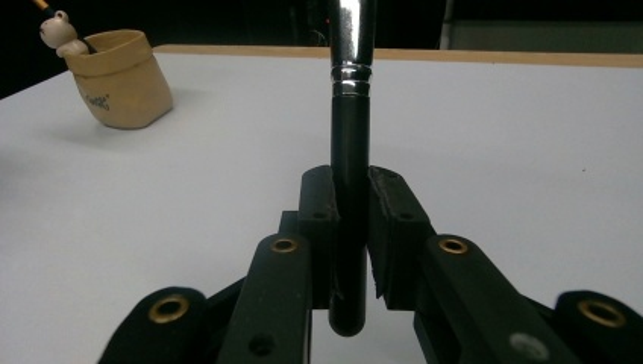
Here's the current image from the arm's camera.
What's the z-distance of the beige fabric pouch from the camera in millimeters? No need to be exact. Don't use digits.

Three hundred one millimetres.

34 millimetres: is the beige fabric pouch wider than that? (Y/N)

Y.

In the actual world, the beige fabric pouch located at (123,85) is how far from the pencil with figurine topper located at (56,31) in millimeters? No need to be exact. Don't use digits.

Sixty-six millimetres.

